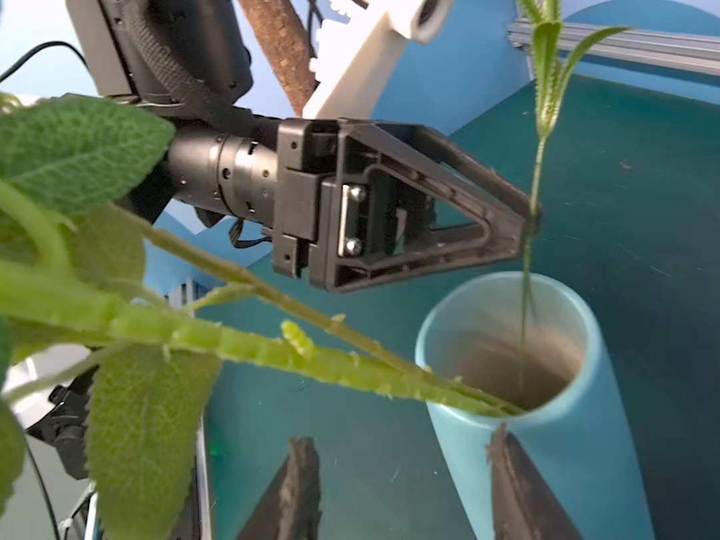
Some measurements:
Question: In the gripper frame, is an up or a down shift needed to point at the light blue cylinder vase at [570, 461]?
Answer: Shift down.

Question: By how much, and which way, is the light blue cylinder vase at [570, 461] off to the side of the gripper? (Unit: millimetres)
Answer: About 63 millimetres right.

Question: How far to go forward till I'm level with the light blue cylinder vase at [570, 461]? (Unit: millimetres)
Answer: 46 millimetres in the pointing direction.

